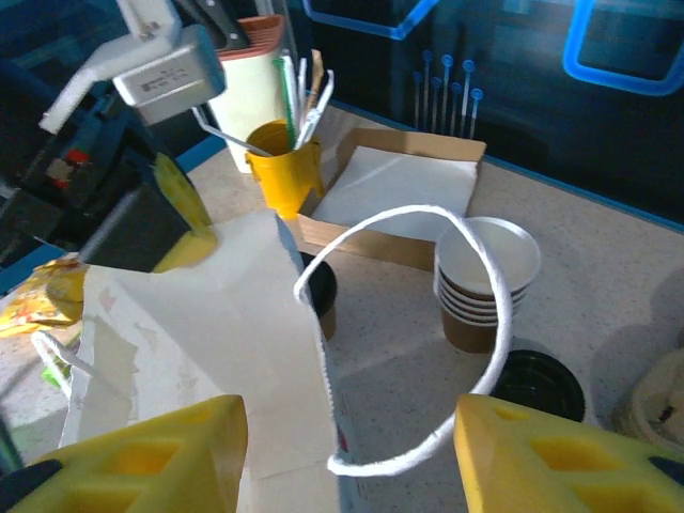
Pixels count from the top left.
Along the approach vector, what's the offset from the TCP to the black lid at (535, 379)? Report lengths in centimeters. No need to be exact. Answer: 24 centimeters.
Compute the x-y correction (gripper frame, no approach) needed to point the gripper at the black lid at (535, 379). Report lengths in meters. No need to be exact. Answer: The gripper should go 0.18 meters to the right and 0.21 meters down.
